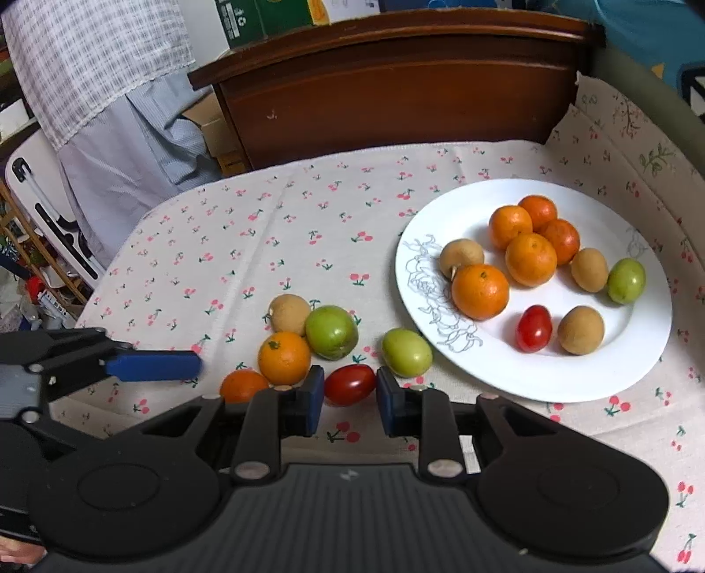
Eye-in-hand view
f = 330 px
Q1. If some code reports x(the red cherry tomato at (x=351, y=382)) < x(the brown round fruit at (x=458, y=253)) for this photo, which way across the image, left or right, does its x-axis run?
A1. Right

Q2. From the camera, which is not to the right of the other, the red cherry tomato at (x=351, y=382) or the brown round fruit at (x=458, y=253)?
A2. The red cherry tomato

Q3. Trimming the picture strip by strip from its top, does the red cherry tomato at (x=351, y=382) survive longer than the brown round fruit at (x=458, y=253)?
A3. Yes

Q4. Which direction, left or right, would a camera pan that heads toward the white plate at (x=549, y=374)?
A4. Right

